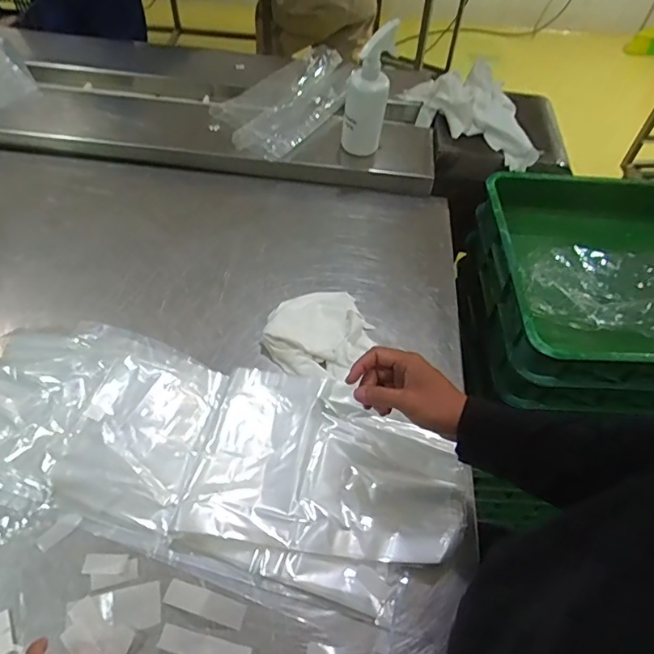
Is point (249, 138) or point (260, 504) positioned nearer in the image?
point (260, 504)

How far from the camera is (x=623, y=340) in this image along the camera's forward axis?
0.773 meters

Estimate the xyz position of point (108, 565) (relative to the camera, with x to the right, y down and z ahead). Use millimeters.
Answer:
(-233, 254, 533)

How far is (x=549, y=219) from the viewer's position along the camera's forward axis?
0.969m

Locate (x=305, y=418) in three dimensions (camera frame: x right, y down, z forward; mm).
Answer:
(-27, 113, 623)

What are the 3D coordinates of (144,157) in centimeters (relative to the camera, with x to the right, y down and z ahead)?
(-34.8, -32.3, 95.5)

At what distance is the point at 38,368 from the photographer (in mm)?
635

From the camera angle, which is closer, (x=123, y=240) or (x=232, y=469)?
(x=232, y=469)

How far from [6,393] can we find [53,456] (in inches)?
4.33

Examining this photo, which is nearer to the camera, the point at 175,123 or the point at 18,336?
the point at 18,336

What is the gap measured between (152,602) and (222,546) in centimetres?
8.5

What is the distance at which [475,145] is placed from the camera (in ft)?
3.187

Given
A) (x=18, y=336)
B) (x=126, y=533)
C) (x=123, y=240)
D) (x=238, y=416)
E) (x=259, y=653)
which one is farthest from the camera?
(x=123, y=240)

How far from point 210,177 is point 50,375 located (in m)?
0.471

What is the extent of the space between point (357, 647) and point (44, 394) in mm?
459

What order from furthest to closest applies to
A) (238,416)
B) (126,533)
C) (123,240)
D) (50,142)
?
1. (50,142)
2. (123,240)
3. (238,416)
4. (126,533)

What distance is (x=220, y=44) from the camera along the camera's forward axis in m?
2.551

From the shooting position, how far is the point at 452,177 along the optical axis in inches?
39.10

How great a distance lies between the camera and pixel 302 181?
95.8 cm

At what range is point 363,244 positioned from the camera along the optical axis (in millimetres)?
869

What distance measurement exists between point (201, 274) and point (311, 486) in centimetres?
38.6

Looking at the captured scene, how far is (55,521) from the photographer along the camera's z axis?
21.89 inches

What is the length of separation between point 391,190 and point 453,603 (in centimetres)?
70.3
